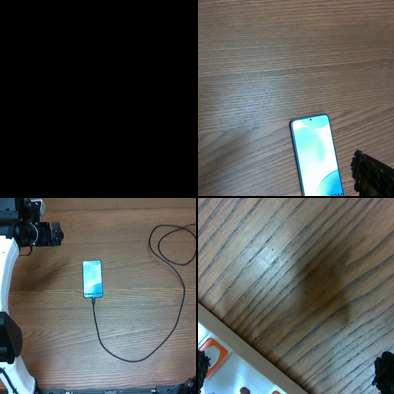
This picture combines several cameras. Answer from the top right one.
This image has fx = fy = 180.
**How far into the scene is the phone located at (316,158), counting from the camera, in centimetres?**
31.6 centimetres.

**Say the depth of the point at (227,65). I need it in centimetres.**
28.2 centimetres.

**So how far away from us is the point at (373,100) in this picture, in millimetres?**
395 millimetres.

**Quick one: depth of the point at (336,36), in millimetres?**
380 millimetres.

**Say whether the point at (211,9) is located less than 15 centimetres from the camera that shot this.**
No.

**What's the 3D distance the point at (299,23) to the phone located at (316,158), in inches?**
10.0 inches.

